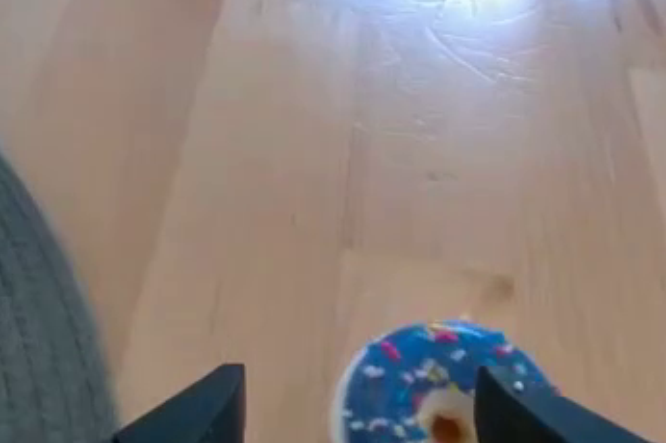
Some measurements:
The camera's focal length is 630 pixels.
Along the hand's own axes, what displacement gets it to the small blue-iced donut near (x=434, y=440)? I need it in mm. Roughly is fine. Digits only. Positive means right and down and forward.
17, 15, 9

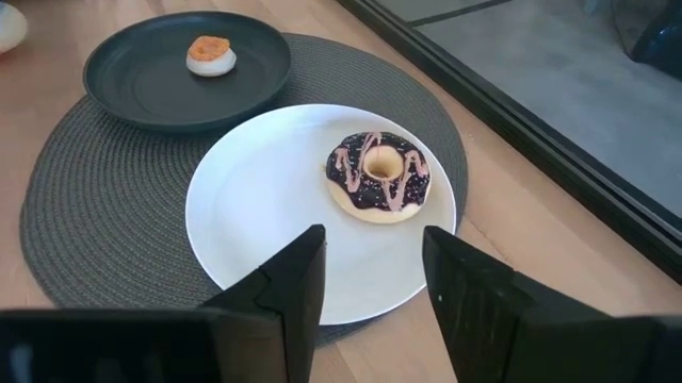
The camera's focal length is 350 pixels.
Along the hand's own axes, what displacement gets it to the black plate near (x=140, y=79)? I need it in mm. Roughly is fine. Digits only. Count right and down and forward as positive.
-207, -41, 258

